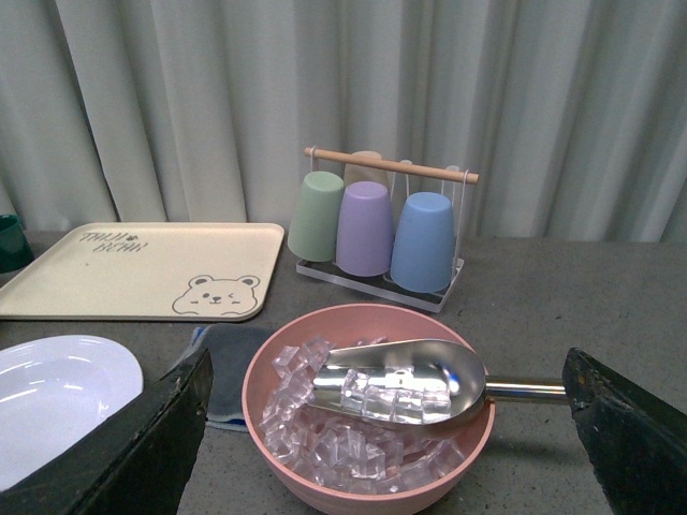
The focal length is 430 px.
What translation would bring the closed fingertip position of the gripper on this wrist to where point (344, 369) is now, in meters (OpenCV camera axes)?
(-0.008, 0.070, 0.271)

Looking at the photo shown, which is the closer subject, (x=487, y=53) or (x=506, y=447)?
(x=506, y=447)

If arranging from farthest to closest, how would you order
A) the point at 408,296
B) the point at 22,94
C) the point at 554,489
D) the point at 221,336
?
1. the point at 22,94
2. the point at 408,296
3. the point at 221,336
4. the point at 554,489

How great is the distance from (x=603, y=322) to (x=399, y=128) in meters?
0.401

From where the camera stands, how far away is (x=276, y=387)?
1.236ft

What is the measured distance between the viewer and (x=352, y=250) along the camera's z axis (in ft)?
1.798

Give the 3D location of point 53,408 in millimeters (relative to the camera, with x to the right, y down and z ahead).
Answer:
(-300, 151, 437)

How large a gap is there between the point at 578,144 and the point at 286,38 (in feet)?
1.658

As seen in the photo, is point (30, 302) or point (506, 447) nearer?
point (506, 447)

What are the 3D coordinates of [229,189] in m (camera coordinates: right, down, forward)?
(-0.200, -0.128, 0.743)

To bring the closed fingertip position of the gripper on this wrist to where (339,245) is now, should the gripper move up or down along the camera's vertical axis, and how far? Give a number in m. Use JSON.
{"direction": "up", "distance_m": 0.045}

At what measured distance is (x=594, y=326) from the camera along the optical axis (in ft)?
1.805

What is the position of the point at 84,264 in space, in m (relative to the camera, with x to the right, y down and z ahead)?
(-0.419, 0.003, 0.684)

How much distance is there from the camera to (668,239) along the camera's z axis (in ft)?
2.504

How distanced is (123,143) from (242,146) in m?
0.190

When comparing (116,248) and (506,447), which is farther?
(116,248)

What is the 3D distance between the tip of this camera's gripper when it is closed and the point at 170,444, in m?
0.047

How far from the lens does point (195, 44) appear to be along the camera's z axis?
2.002 ft

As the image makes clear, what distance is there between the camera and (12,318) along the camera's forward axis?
0.573m

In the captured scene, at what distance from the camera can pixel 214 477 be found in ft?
1.225

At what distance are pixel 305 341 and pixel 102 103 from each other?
522 millimetres

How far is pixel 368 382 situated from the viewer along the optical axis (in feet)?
1.174

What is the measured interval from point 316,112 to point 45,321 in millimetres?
485

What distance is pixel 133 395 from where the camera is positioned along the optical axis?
41.6cm

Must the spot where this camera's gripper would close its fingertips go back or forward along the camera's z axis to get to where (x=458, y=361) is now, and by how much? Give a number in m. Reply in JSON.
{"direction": "forward", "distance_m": 0.249}

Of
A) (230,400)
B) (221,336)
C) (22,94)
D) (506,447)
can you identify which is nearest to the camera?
(506,447)

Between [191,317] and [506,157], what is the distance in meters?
0.564
